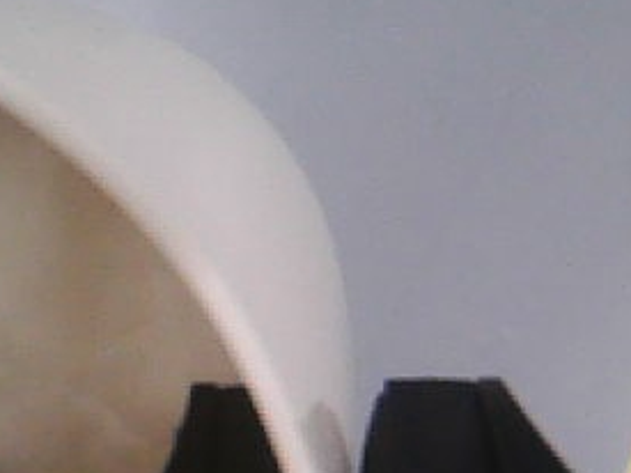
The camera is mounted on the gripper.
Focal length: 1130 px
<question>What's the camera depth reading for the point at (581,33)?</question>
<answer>About 4.4 feet.</answer>
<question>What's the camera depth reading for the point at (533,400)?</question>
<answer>About 3.7 feet.</answer>
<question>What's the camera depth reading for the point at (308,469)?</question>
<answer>About 0.3 feet.</answer>
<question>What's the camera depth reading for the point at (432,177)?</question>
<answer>About 4.1 feet.</answer>
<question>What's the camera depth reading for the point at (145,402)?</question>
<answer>About 0.6 feet.</answer>
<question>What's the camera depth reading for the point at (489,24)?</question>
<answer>About 4.4 feet.</answer>
